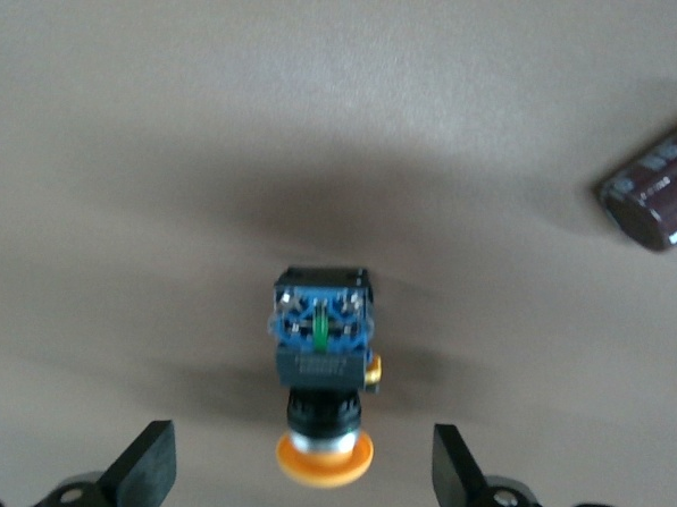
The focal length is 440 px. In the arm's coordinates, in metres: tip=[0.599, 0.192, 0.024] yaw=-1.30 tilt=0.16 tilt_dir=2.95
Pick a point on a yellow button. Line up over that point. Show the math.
Yellow button: pixel (324, 375)
Going straight down, the gripper lands at: (308, 430)
Offset right in the picture ≈ 0.006 m
Offset up in the picture ≈ 0.022 m
Picture right, in the arm's axes = (cos(yaw), sin(yaw)) = (cos(-1.30), sin(-1.30)) = (0.267, -0.964)
Picture up, in the arm's axes = (-sin(yaw), cos(yaw)) = (0.964, 0.267)
Move = offset right · picture right + offset up · picture up = 0.006 · (0.267, -0.964) + 0.022 · (0.964, 0.267) = (0.023, 0.000) m
New position = tip + move = (0.599, 0.192) + (0.023, 0.000) = (0.622, 0.192) m
Distance to move = √(0.023² + 0.000²) = 0.023 m
Lined up already (within 0.02 m)? 0.023 ≥ 0.02, so no
